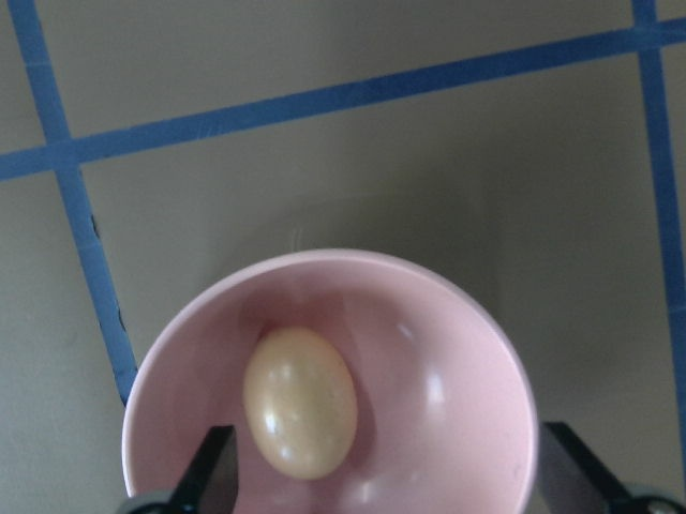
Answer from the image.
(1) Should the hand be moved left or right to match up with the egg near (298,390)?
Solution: Left, I think.
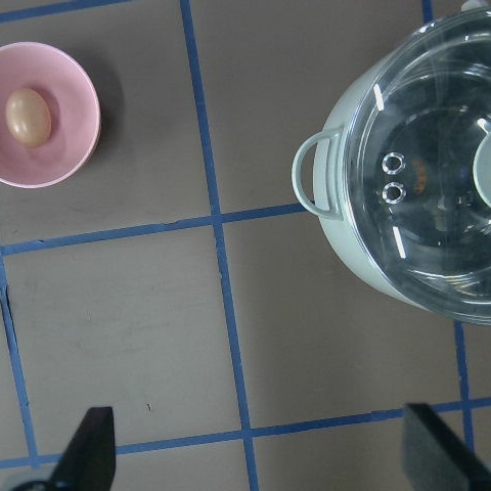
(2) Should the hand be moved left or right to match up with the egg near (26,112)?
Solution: Left, I think.
